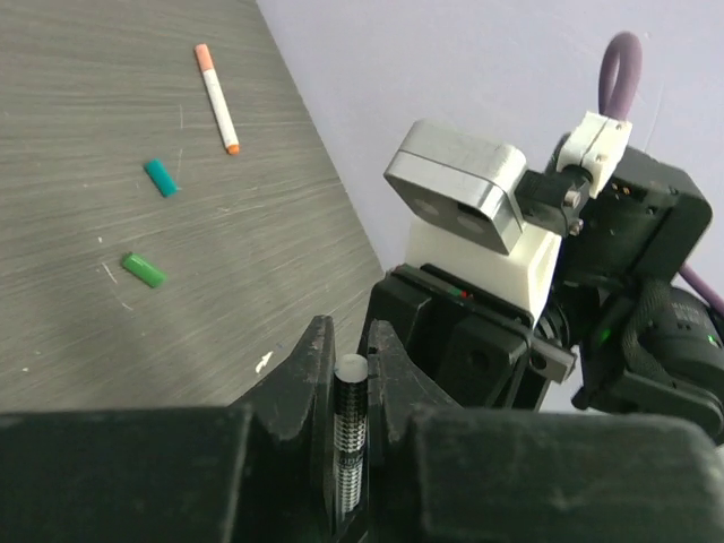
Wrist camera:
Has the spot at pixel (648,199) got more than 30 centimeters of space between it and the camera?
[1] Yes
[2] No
2

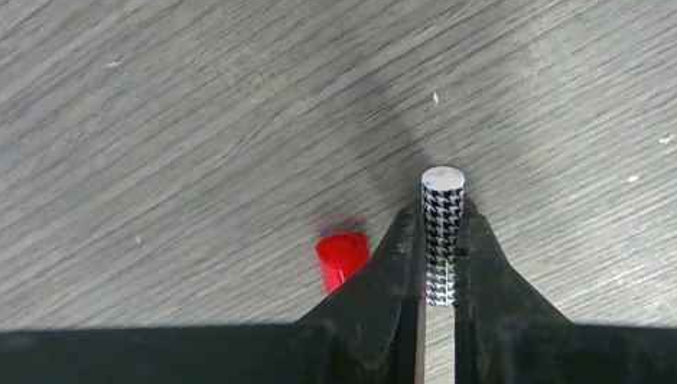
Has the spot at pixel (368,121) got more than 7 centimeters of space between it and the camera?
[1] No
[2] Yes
2

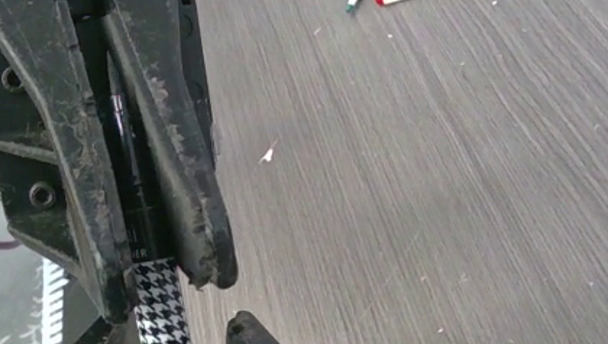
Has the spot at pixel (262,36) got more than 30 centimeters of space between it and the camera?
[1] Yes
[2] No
1

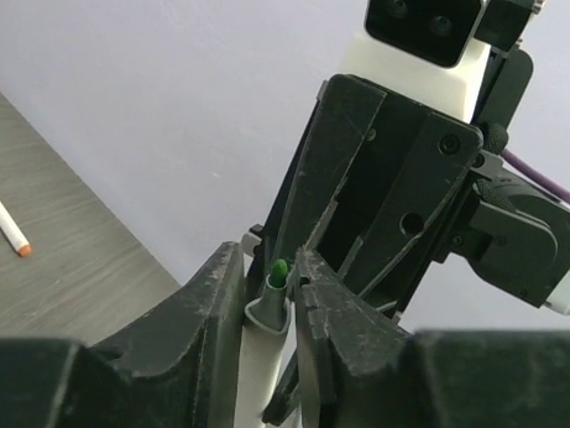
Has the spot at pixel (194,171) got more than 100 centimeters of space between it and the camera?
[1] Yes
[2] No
2

